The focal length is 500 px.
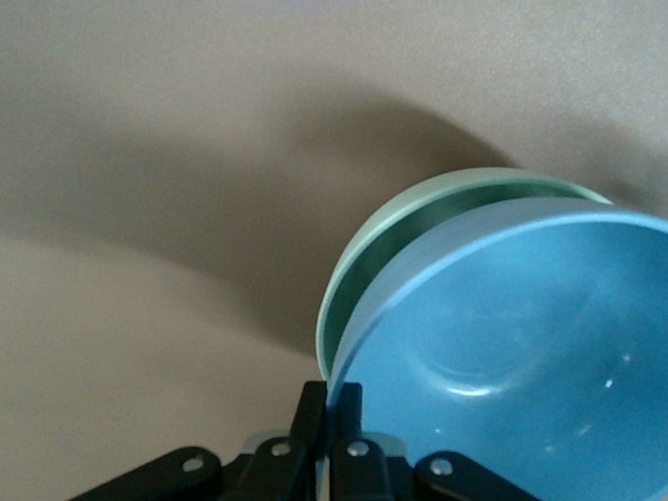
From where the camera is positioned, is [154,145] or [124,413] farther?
[124,413]

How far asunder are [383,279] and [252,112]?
98 mm

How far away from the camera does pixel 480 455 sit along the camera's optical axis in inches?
7.52

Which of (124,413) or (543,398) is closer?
(543,398)

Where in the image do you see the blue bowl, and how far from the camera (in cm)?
(553, 364), 19.4 cm

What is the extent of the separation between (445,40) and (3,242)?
207 millimetres

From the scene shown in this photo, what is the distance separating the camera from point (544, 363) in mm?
195

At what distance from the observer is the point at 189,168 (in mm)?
213

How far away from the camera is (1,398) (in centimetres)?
26.7

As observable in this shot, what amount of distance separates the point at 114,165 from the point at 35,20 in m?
0.058

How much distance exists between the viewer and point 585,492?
0.174 meters

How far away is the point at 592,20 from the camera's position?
186mm

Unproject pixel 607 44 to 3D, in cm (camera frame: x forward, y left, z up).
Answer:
(19.1, -10.9, 8.2)

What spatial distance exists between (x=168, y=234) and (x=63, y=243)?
4.6 cm

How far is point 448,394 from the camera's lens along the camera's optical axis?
0.201 meters

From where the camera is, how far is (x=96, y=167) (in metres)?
0.212

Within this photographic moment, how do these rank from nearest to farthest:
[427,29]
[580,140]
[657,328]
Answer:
[657,328]
[427,29]
[580,140]

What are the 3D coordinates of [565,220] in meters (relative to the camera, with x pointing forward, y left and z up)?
(0.119, -0.057, 0.007)
